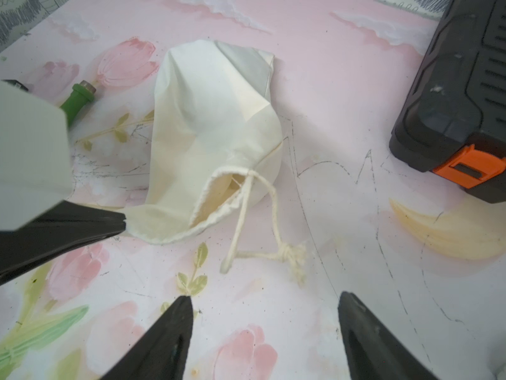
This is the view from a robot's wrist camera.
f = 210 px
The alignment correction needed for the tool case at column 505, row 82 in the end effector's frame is 0.233 meters right and 0.080 meters up.
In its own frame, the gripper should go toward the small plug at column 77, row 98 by 0.286 meters left and 0.054 meters up.
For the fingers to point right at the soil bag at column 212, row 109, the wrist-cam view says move up.
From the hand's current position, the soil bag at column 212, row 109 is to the left.
